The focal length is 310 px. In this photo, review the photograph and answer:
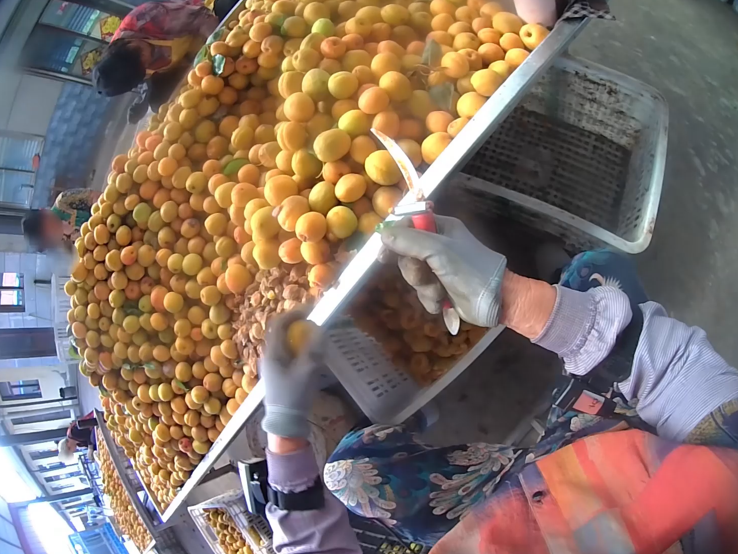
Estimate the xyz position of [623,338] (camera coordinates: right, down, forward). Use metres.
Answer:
(0.212, 0.048, 0.189)

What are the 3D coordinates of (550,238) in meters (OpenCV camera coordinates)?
(0.454, -0.100, 0.682)

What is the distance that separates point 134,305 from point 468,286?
654mm

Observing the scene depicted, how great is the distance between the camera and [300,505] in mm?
258

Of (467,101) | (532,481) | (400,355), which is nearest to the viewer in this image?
(532,481)

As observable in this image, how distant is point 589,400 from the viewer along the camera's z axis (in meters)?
0.214

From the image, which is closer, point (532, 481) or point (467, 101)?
point (532, 481)

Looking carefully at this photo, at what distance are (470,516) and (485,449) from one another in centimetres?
22.9

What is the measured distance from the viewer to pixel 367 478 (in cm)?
37.2

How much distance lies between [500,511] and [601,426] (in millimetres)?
166

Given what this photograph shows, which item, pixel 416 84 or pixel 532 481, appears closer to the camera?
pixel 532 481

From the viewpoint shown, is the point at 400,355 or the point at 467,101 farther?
the point at 400,355

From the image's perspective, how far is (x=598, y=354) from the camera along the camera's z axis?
0.641 feet

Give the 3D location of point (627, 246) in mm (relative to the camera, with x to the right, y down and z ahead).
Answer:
(409, -55, 363)

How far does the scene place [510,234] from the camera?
0.763m

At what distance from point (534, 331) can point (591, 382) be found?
0.080 meters

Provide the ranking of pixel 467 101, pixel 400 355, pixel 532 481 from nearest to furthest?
1. pixel 532 481
2. pixel 467 101
3. pixel 400 355

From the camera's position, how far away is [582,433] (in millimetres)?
287

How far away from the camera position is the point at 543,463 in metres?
0.245

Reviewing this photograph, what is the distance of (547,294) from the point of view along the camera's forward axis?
221 mm

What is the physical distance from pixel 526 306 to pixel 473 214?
60.7 cm

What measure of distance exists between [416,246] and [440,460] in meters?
0.354

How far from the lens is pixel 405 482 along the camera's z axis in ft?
1.207
